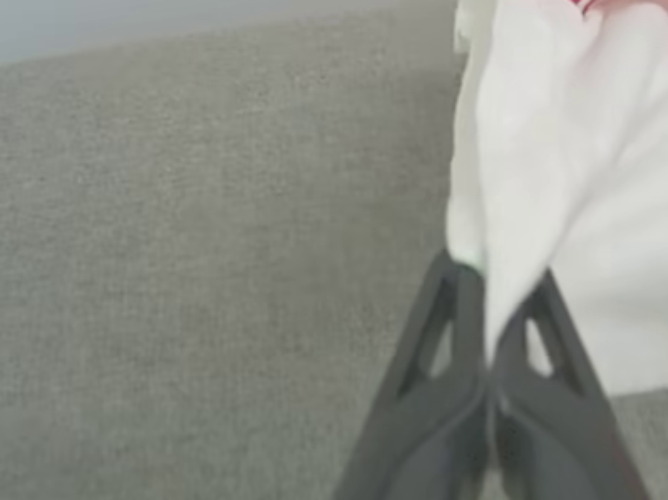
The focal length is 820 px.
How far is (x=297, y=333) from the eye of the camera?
0.232m

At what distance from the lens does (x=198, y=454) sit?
223 mm

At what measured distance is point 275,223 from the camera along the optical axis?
0.251 m

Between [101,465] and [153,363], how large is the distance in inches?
1.07

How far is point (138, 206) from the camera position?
0.265 metres

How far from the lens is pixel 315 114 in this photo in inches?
10.55

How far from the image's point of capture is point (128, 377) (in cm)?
23.8

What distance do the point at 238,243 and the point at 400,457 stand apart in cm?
18.3

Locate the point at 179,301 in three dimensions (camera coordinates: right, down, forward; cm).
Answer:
(-4.2, 1.4, 24.5)

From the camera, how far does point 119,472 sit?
0.226 metres

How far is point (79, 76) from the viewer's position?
0.994ft

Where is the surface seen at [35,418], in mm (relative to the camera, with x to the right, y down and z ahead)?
(-76, 43, 239)

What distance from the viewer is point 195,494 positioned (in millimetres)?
219

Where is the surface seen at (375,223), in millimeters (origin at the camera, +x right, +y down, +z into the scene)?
(12, -8, 243)
